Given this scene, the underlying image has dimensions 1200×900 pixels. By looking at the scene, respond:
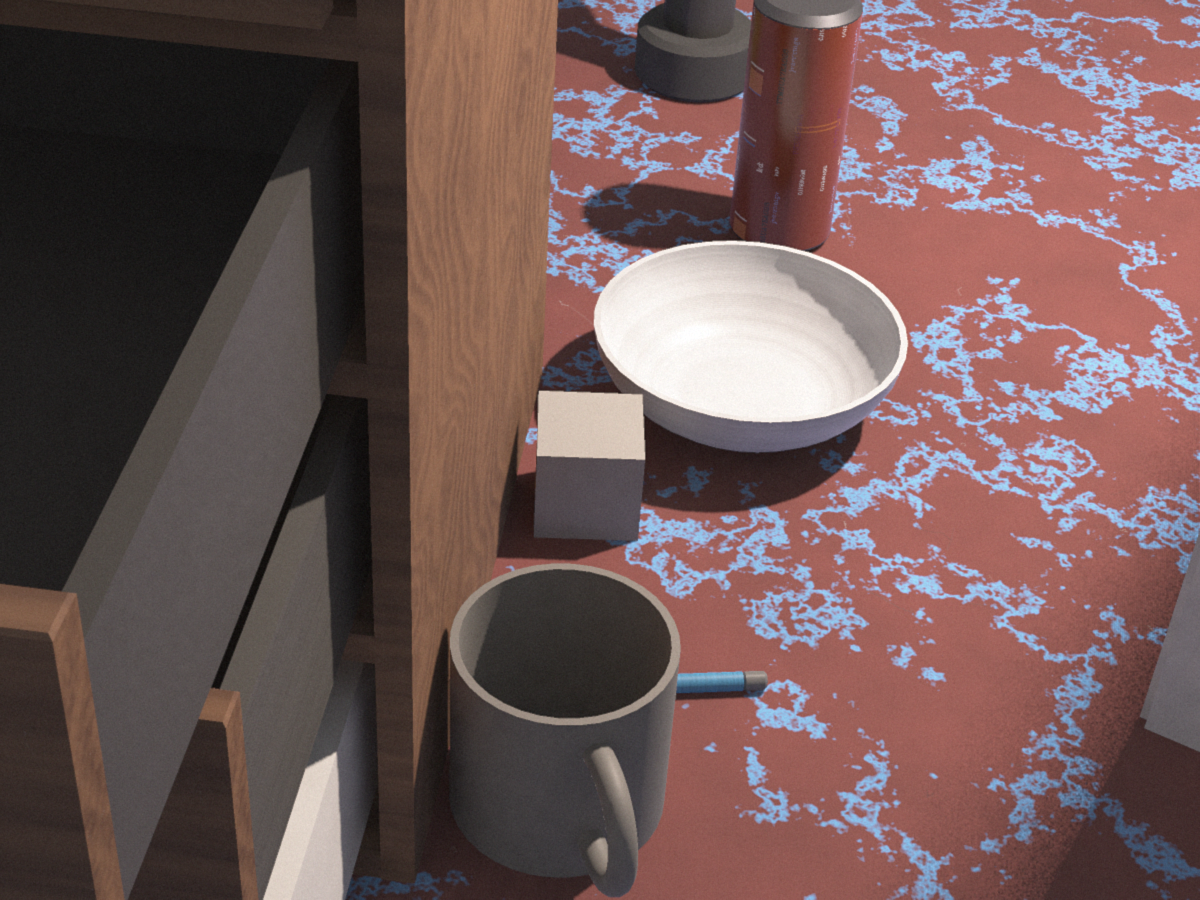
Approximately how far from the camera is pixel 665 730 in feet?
2.197

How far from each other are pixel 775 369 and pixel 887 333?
57mm

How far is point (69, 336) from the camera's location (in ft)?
1.769

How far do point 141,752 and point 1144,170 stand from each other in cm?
83.6

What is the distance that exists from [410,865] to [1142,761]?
281 millimetres

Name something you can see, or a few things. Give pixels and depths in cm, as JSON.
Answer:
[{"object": "block", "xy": [589, 465], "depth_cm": 80.0}, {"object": "mug", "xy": [562, 765], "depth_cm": 64.7}]

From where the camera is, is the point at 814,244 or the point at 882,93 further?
the point at 882,93

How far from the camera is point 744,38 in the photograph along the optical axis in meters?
1.120

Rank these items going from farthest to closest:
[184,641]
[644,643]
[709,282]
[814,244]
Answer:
1. [814,244]
2. [709,282]
3. [644,643]
4. [184,641]

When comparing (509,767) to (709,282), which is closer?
(509,767)

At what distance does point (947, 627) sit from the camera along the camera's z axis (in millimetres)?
794

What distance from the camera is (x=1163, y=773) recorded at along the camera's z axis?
73.7 cm

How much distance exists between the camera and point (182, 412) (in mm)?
400

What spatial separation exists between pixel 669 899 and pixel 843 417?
0.811ft

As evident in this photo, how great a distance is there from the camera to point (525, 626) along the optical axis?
708 millimetres

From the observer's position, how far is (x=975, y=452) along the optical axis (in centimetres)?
88.5

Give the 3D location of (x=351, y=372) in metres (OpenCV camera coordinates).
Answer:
(-0.069, -0.022, 0.544)

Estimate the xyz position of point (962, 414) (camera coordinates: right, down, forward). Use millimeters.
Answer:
(169, -17, 907)
